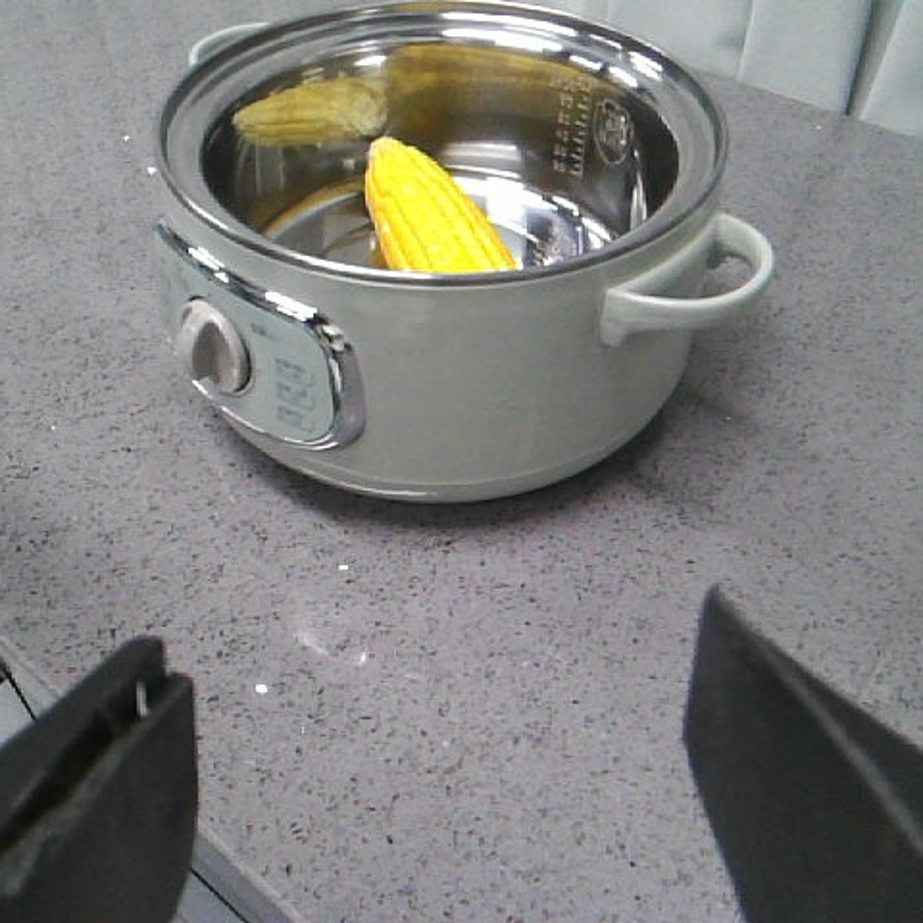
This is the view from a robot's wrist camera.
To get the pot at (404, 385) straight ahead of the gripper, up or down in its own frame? Down.
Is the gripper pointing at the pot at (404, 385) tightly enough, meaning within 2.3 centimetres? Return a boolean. False
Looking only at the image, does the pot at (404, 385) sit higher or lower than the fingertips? Higher.
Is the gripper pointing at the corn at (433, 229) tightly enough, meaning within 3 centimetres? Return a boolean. True
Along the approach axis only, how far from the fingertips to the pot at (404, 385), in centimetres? 23.5 centimetres.
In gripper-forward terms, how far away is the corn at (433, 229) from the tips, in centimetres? 32.5 centimetres.
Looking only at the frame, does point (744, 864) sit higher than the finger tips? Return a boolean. False.
